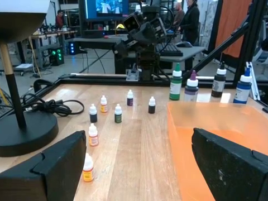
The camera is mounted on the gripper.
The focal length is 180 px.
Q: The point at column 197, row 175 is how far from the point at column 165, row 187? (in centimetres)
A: 6.3 cm
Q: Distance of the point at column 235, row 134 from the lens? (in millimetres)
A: 428 mm
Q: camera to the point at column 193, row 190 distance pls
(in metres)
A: 0.283 m
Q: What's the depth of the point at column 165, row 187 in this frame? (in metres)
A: 0.286 m
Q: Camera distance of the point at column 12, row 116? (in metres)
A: 0.423 m
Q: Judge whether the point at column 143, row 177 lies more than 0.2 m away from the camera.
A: yes
